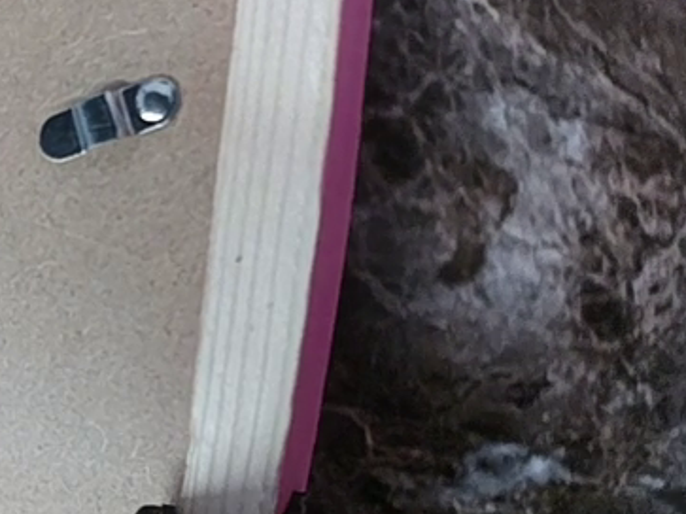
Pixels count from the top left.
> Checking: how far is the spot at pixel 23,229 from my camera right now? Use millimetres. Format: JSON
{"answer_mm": 103}
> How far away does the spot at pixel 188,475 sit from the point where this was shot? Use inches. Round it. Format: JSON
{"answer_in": 3}
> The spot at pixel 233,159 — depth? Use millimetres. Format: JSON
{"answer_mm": 83}
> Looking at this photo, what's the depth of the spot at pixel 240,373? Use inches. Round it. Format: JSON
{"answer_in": 3}
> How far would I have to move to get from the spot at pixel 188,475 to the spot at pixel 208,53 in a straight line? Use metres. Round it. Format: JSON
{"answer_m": 0.06}
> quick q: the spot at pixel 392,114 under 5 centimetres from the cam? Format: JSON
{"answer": false}
